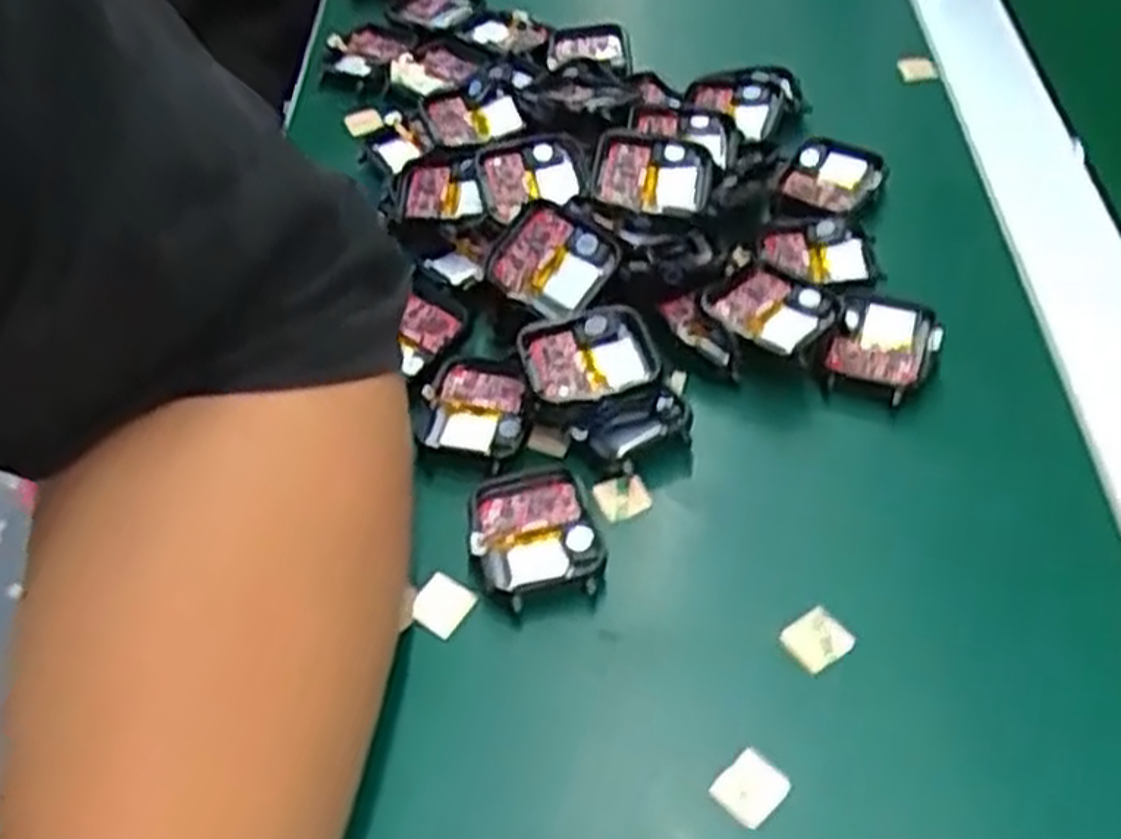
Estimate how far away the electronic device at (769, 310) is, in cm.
38.5
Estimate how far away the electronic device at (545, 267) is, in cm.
39.0
